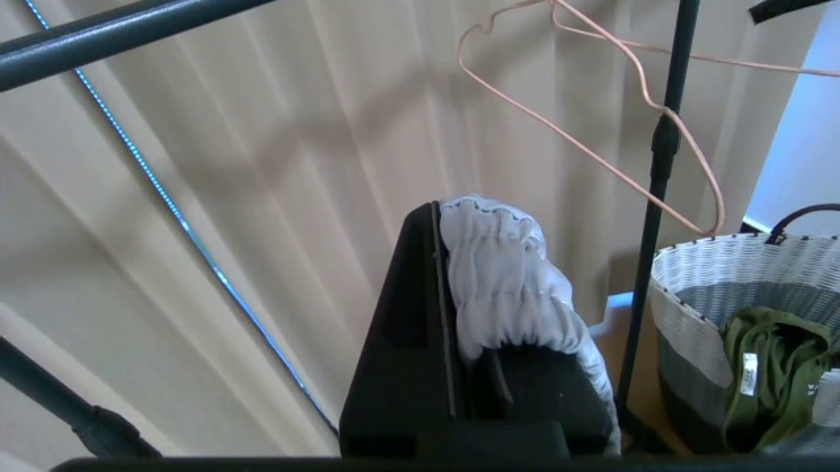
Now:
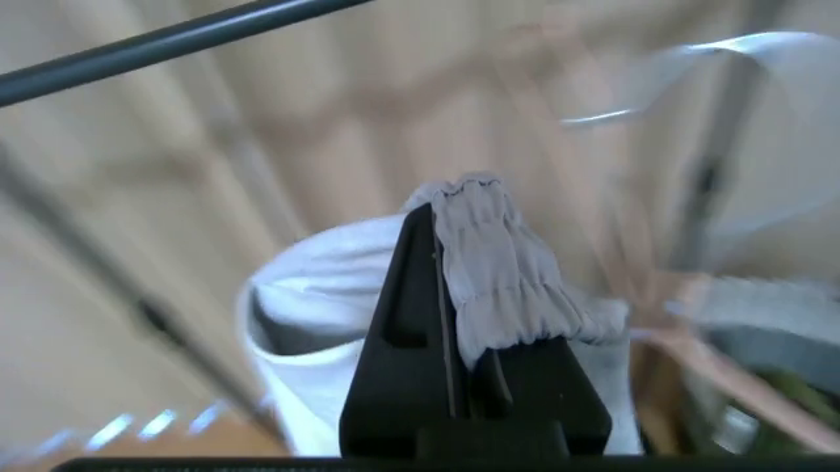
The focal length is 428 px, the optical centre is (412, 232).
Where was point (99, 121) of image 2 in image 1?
out of view
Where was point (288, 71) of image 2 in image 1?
[226, 101]
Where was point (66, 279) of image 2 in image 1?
out of view
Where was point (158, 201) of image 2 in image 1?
[61, 289]
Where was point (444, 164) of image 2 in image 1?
[404, 186]
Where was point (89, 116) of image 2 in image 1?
out of view
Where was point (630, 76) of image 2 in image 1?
[561, 73]
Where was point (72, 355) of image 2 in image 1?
out of view
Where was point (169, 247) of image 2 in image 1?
[83, 349]
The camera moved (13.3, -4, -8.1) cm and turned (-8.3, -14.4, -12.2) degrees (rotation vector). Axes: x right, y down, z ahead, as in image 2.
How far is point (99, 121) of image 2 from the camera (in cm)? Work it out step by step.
Same point in image 1: out of view, so can't triangulate
Depth by eye ≈ 62.4 cm
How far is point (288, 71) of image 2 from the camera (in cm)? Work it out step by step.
Same point in image 1: (226, 101)
Lens distortion: small
Without the rotation = (226, 101) rotated by (8.3, 14.4, 12.2) degrees = (373, 15)
Disparity in x = 373 − 288 = 85 px
Pixels from centre = 373 − 412 = -39 px
Depth = (focal length × move right − pixels from centre × move ahead) ÷ disparity = (428 × 13.3 − (-39) × (-8.1)) ÷ 85 = (5692.4 − 315.9) ÷ 85 = 5376.5 ÷ 85 = 63.3 cm
